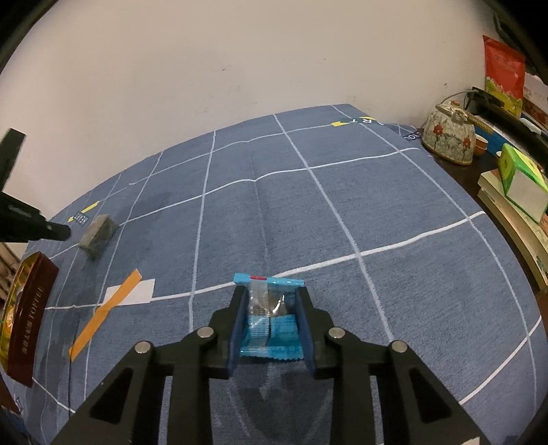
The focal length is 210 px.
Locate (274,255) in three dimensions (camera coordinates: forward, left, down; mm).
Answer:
(156, -3, 14)

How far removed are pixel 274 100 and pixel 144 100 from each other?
0.912ft

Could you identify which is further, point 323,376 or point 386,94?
point 386,94

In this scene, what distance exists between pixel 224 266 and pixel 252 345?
0.073m

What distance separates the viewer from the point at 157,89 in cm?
30.4

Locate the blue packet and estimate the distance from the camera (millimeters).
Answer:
(269, 325), 100 millimeters

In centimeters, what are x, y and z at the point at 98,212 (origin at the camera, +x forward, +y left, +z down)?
(30.1, 32.8, -4.6)

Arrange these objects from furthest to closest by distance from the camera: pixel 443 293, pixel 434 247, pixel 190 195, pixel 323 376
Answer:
pixel 190 195 → pixel 434 247 → pixel 443 293 → pixel 323 376

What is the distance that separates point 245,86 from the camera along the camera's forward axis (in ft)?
1.104

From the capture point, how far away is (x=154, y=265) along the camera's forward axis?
176 mm

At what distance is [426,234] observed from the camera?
5.32 inches

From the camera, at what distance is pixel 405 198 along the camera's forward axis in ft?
0.541

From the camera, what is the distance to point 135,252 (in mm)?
196

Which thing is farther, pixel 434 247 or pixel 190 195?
pixel 190 195

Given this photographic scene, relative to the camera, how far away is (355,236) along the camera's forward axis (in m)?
0.151

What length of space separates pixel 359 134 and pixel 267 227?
21.7cm

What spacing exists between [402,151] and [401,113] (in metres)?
0.313

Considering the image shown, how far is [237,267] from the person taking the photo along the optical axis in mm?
155
